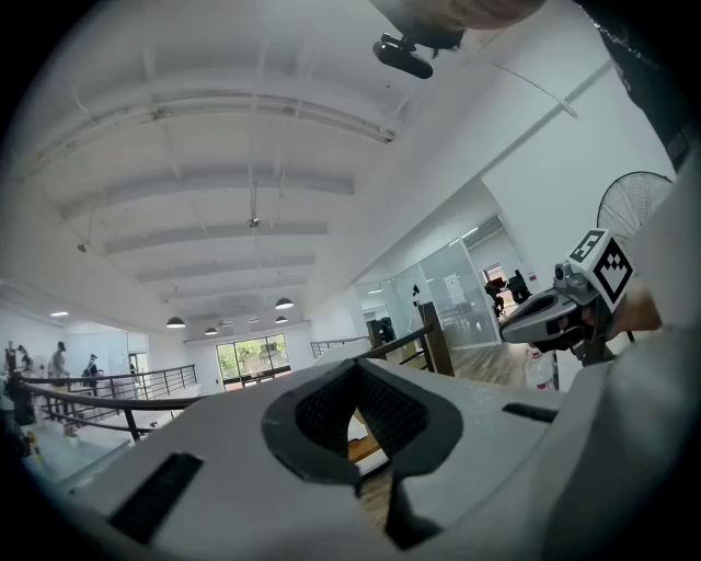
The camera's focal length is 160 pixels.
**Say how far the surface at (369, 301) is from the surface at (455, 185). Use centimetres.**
489.7 centimetres.

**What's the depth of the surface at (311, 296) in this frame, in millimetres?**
6431 millimetres.

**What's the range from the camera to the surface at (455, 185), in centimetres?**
143.5 centimetres.

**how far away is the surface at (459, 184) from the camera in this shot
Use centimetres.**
139.4 centimetres.

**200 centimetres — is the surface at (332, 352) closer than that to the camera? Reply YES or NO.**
NO.

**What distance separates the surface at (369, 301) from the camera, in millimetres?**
5959 millimetres.

